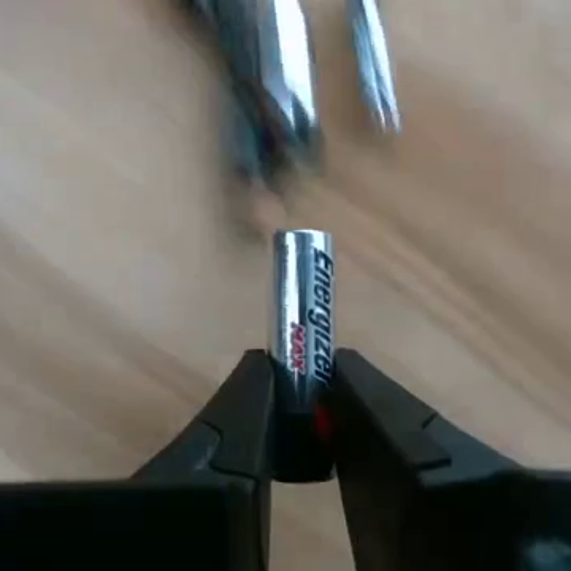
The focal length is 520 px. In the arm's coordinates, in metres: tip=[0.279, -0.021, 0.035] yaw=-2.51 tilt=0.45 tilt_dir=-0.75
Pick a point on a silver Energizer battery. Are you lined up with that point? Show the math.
Silver Energizer battery: pixel (302, 310)
Spot straight below the gripper: (304, 375)
Error right in the image ≈ 0.000 m
Error up in the image ≈ 0.014 m
Image right, in the arm's axes = (cos(yaw), sin(yaw)) = (cos(-2.51), sin(-2.51)) = (-0.807, -0.590)
Image up, in the arm's axes = (-sin(yaw), cos(yaw)) = (0.590, -0.807)
Move = error right * image right + error up * image up = 0.000 * (-0.807, -0.590) + 0.014 * (0.590, -0.807) = (0.008, -0.011) m
Goal = tip + move = (0.279, -0.021) + (0.008, -0.011) = (0.287, -0.032) m
Distance to move = sqrt(0.008^2 + (-0.011)^2) = 0.014 m
Lined up (within 0.02 m)? 0.014 < 0.02, so yes
